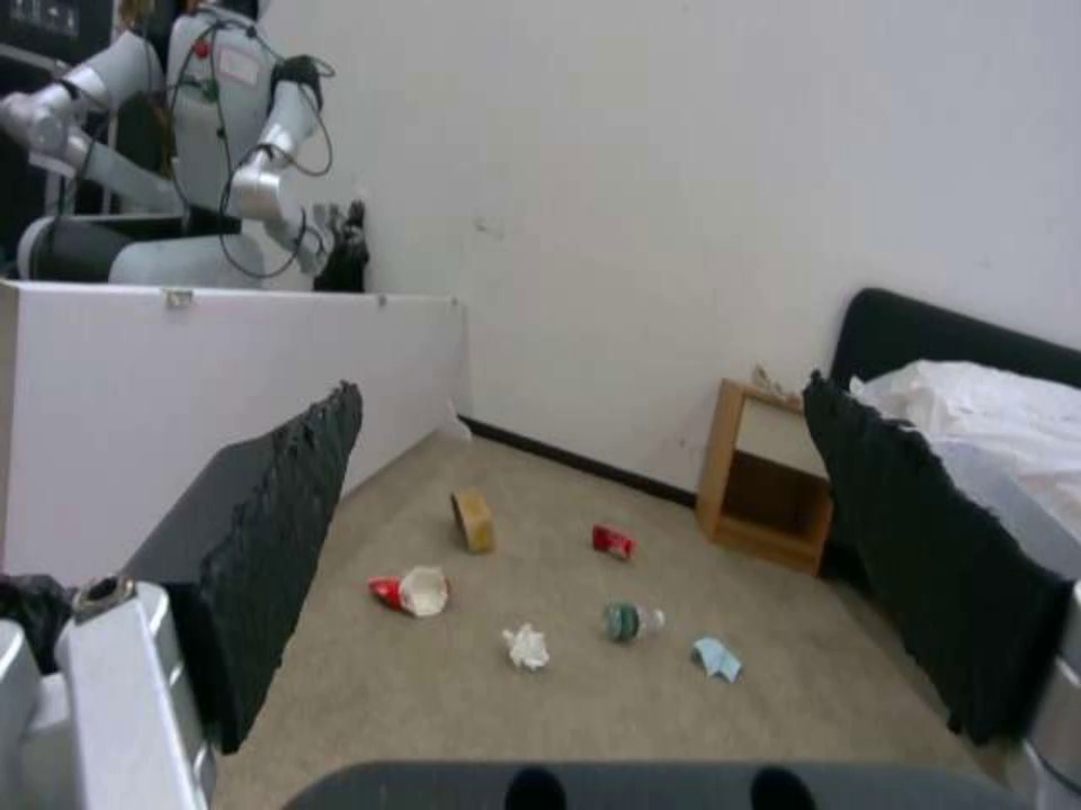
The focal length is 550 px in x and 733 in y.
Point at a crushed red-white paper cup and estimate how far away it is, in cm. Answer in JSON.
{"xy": [418, 594], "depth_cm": 110.3}
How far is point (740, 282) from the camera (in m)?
2.18
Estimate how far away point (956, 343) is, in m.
2.07
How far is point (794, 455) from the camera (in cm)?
193.4
